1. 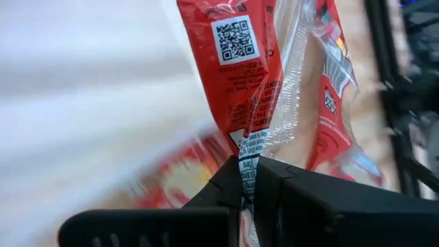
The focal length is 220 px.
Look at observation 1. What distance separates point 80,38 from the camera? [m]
0.212 metres.

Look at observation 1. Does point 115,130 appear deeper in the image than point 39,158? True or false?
True.

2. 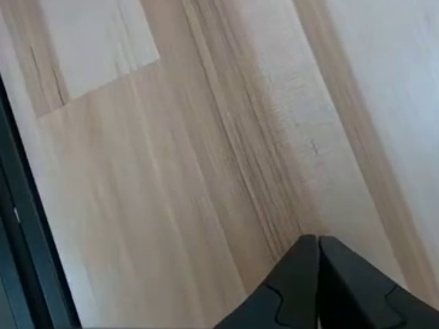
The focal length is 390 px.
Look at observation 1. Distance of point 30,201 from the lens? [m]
0.185 metres.

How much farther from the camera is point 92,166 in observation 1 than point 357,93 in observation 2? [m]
0.104 metres.

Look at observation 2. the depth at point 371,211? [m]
0.102 metres.

